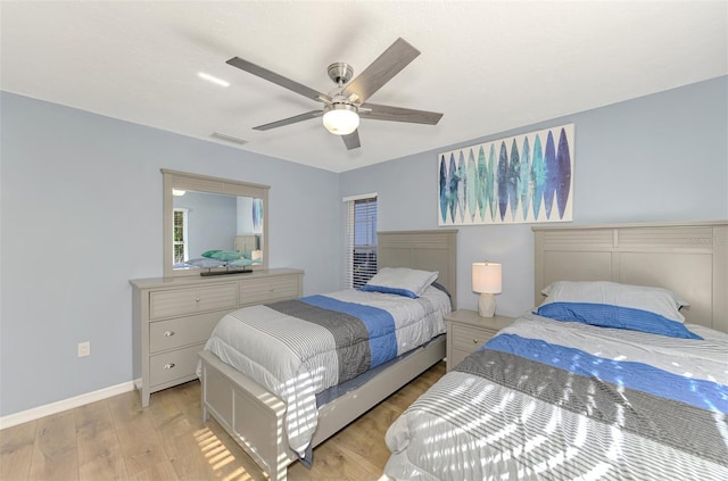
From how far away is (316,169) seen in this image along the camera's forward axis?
4.30 metres

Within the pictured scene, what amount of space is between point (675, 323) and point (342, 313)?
212cm

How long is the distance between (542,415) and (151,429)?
254 centimetres

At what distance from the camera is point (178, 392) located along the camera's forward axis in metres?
2.59

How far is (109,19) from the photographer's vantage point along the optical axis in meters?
1.47

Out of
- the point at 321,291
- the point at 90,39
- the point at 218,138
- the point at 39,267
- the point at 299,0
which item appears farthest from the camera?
the point at 321,291

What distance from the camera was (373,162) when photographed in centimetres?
402

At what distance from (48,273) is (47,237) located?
0.29m

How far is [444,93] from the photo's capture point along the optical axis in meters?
2.17

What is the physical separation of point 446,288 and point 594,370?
2002 millimetres

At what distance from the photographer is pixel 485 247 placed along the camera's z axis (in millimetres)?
3016

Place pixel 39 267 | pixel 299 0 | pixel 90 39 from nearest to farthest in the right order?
pixel 299 0
pixel 90 39
pixel 39 267

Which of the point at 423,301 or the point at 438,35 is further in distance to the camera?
the point at 423,301

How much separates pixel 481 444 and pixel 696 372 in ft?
3.75

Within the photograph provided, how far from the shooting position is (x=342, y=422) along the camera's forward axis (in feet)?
6.30

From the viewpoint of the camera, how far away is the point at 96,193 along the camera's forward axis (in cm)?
251

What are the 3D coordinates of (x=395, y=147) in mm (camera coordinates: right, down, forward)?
(372, -1110, 3414)

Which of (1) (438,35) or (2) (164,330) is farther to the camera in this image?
(2) (164,330)

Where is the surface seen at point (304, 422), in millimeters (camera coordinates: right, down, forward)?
(-330, 1006, 1586)

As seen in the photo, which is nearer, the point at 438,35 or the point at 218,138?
the point at 438,35

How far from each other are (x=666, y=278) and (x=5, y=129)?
16.3 ft

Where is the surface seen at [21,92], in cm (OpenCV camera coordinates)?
(-259, -112, 216)

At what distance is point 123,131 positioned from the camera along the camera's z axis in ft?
8.65
